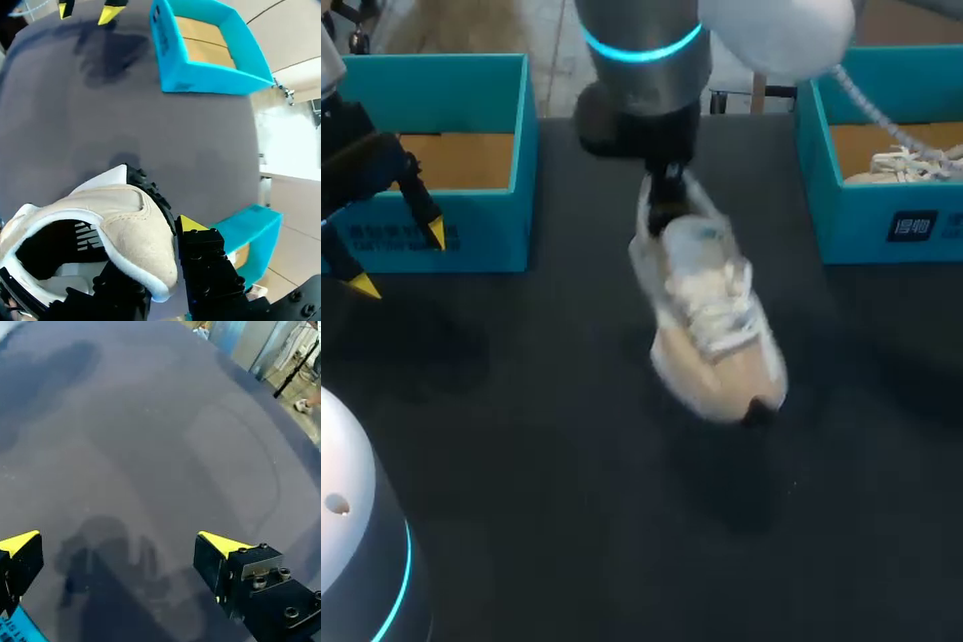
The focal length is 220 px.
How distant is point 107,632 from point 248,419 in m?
0.439

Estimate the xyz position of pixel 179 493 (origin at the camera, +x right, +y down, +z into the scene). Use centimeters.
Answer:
(2.9, 1.9, 32.5)

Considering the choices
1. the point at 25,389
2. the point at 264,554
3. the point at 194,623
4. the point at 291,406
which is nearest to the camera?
the point at 264,554

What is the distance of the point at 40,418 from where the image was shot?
1.036 ft

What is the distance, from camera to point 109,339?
1.336ft

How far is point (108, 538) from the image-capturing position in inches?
11.15

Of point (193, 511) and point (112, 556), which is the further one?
point (193, 511)

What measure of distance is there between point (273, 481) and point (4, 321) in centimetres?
47.7

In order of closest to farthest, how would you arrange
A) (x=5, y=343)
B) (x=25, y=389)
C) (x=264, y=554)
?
(x=264, y=554), (x=25, y=389), (x=5, y=343)

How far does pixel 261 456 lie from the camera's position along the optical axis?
1.250 ft

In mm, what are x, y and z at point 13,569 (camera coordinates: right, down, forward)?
(-60, 41, 72)

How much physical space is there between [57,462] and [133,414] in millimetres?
148

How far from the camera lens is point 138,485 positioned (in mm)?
315

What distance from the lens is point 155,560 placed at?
11.33 inches

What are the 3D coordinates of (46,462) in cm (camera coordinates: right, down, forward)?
(-17.1, -2.5, 29.5)

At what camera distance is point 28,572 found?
0.088 meters

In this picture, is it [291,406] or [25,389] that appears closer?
[25,389]

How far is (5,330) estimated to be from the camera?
0.503ft

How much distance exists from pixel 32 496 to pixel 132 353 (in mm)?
351

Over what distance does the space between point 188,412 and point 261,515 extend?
22.3 centimetres

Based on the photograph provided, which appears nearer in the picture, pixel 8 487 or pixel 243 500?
pixel 8 487

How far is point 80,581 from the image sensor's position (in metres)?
0.257

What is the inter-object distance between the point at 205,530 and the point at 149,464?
0.435ft
